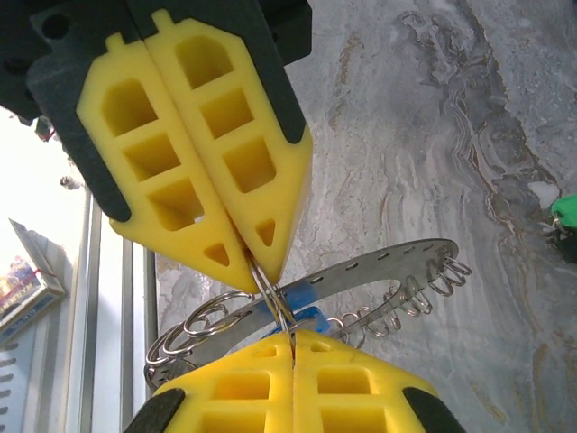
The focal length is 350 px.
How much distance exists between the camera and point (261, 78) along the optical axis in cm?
7.9

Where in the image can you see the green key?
(566, 216)

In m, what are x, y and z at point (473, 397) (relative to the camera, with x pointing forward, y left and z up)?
(0.202, -0.106, -0.104)

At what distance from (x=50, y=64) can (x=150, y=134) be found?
26 millimetres

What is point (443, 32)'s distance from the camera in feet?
1.09

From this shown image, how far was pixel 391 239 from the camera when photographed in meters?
0.25

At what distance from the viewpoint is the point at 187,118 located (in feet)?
0.26

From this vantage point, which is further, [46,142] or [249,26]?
[46,142]

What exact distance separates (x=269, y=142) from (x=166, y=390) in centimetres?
5.5

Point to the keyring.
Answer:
(379, 266)

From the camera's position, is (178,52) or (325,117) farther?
(325,117)

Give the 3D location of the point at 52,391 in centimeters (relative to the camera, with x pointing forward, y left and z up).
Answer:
(24.3, 16.6, -12.2)

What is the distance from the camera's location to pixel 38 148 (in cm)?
35.3

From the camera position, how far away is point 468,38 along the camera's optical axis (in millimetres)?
323

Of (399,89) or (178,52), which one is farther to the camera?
(399,89)

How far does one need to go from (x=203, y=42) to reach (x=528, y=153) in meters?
0.27

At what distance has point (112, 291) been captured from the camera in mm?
271

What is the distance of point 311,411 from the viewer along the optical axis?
57 millimetres

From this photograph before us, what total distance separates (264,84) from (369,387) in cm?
6.7
